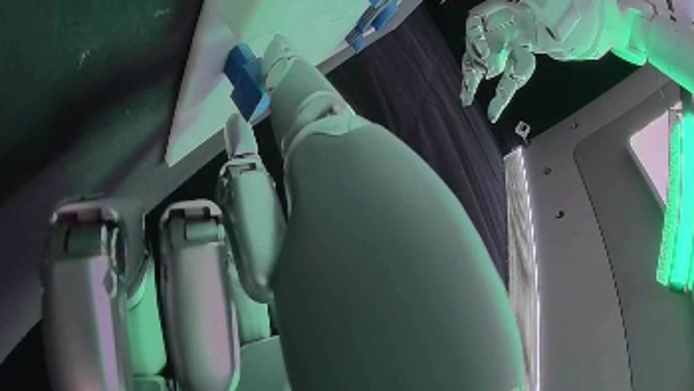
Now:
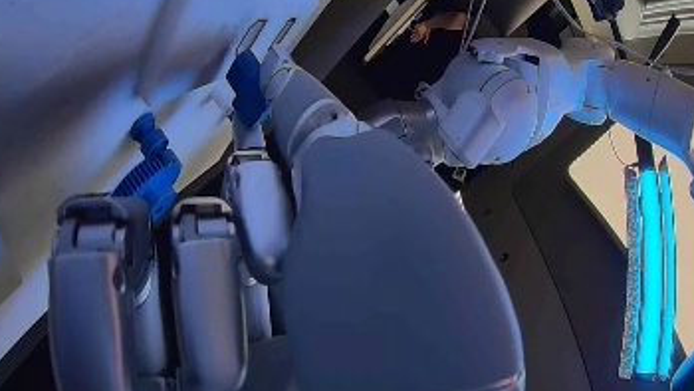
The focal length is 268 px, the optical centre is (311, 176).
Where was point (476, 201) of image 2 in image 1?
[537, 159]
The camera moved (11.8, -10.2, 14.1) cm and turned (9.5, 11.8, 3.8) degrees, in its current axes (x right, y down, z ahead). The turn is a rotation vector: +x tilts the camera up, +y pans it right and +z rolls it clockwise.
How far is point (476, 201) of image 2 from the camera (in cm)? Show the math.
Match in image 1: (537, 159)
Lens distortion: too large to triangulate
Estimated depth ≈ 249.5 cm
